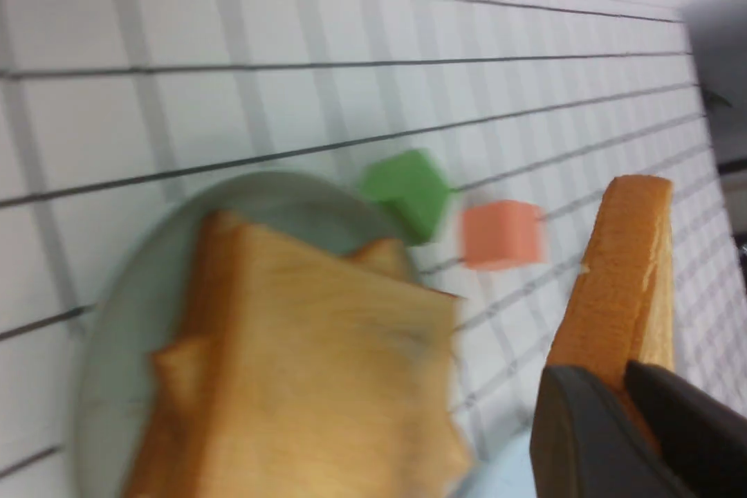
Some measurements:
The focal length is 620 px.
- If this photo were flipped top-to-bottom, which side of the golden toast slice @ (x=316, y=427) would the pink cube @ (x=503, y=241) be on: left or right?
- right
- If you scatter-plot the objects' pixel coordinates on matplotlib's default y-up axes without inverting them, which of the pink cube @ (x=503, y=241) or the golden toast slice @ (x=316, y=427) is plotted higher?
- the golden toast slice
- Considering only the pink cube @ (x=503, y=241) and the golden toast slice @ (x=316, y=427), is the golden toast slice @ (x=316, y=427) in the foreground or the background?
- the foreground
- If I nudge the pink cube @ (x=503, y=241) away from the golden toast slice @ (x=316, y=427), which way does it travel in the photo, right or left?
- right
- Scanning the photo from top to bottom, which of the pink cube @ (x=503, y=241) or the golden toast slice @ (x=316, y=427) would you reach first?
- the pink cube
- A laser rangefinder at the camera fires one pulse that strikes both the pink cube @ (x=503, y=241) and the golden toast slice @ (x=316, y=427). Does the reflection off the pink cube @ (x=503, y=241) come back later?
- yes
